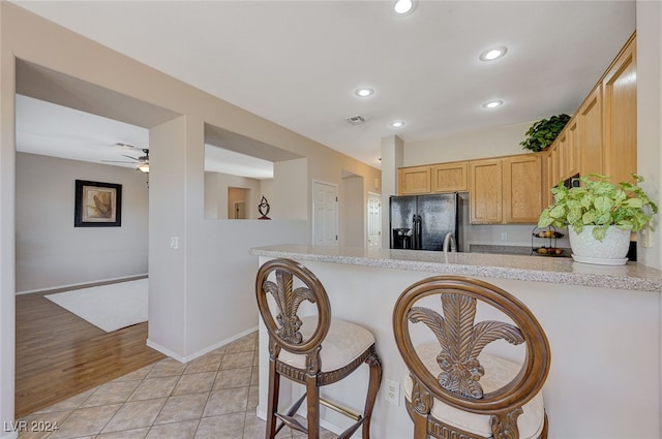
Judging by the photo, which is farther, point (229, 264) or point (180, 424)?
point (229, 264)

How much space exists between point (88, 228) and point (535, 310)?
7.27 metres

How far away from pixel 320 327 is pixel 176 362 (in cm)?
214

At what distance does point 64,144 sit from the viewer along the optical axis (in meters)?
4.30

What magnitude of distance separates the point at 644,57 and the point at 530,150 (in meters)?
2.72

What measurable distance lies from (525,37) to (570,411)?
221 cm

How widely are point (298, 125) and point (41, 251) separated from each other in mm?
5340

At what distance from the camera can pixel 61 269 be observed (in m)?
5.14

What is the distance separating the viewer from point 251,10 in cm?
165

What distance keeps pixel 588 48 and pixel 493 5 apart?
1.01 meters

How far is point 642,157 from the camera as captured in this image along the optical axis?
1.12 metres

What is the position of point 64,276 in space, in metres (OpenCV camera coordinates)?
(-5.07, 1.08, 5.18)

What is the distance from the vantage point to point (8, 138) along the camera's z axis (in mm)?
1569

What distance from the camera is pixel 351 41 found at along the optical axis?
193 centimetres

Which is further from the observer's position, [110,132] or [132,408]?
[110,132]

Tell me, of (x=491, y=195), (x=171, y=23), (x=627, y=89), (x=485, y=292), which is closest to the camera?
(x=485, y=292)

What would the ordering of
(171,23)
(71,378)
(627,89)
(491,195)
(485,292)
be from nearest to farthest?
(485,292) < (627,89) < (171,23) < (71,378) < (491,195)

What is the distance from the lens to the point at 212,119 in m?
2.73

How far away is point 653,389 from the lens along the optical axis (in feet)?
3.17

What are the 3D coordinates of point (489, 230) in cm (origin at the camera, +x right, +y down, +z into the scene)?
(229, 16, 392)

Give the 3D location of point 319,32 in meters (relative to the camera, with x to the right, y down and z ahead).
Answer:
(-0.08, -1.27, 1.84)

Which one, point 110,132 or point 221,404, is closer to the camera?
point 221,404

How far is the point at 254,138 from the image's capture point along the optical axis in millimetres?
3223
